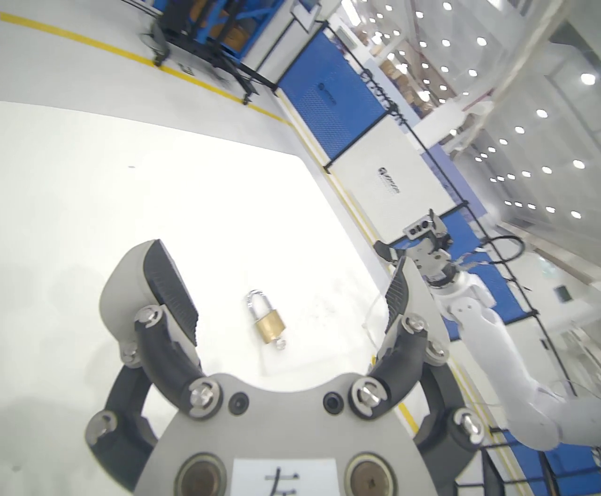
need width of the brass padlock at column 270, row 326
I need it in inches.
roughly 1.6 inches
The brass padlock at column 270, row 326 — real length (inches)?
roughly 3.9 inches
Q: distance between the brass padlock at column 270, row 326 and the white label at column 253, row 477 (inches)?
roughly 11.3 inches
Which one's nearer, the white label at column 253, row 477 or the brass padlock at column 270, row 326?
the white label
